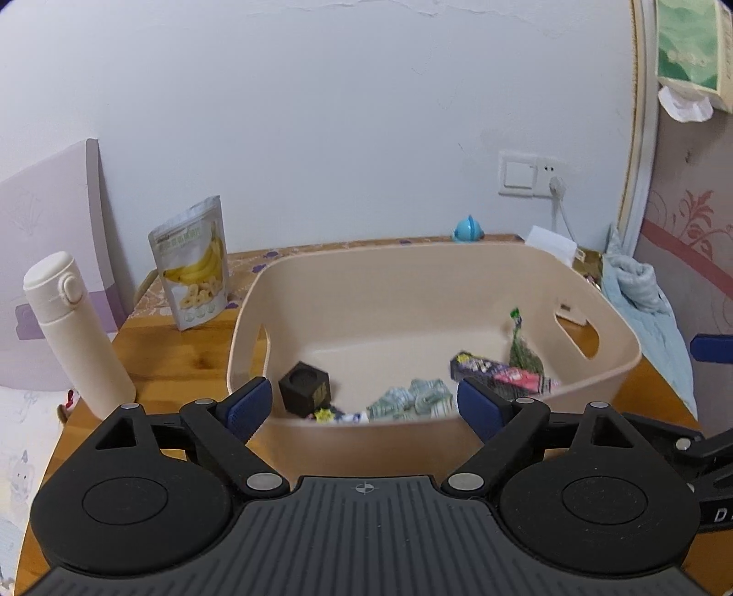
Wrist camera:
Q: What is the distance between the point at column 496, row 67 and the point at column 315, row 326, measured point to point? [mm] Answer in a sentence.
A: Measured in 3D, the distance from the point at column 496, row 67 to the point at column 315, row 326 is 571 mm.
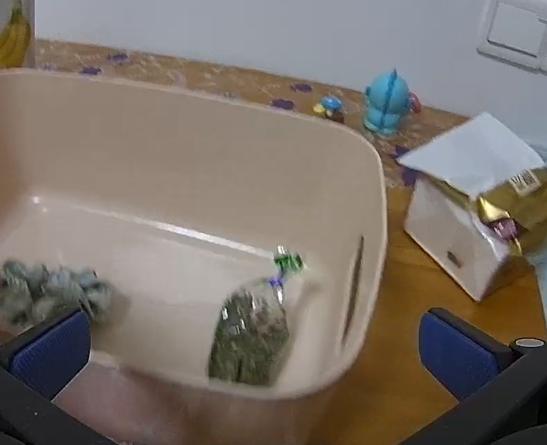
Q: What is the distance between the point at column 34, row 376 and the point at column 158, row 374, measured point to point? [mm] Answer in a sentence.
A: Measured in 3D, the distance from the point at column 34, row 376 to the point at column 158, row 374 is 90 mm.
